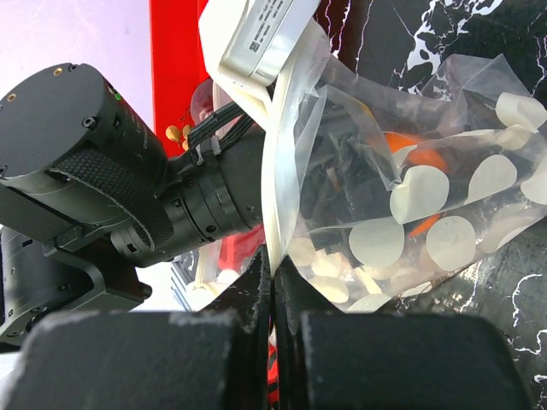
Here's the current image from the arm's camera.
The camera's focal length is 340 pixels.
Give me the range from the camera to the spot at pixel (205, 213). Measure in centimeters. 18.5 cm
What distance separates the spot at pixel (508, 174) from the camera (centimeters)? 19.6 cm
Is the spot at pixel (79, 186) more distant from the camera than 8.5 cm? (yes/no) yes
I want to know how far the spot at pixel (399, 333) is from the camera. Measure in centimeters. 3.3 cm
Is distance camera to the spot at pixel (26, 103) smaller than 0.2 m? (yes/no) yes
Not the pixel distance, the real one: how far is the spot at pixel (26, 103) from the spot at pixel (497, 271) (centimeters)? 27.8 cm
